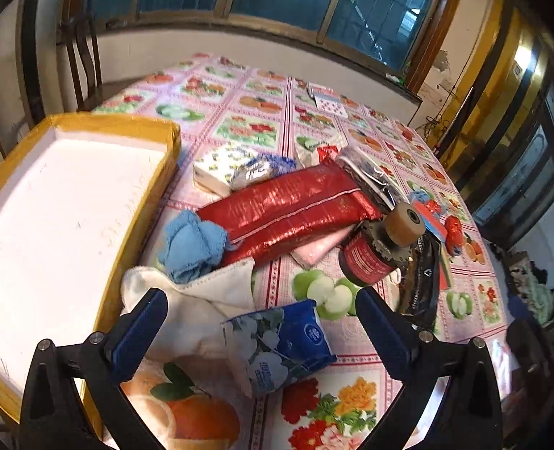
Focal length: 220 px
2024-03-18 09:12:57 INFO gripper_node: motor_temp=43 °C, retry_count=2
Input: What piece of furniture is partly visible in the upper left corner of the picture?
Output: A dark chair.
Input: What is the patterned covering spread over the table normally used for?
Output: It is normally used to protect and decorate the surface of a table.
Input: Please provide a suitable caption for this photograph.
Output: A robotic gripper reaches toward assorted packets and cloths on a brightly patterned table.
Input: As seen in the photo, which lies farther from the camera: point column 381, row 262 or the cream cloth at column 200, row 302?
Output: Point column 381, row 262.
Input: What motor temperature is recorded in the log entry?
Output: 43 °C
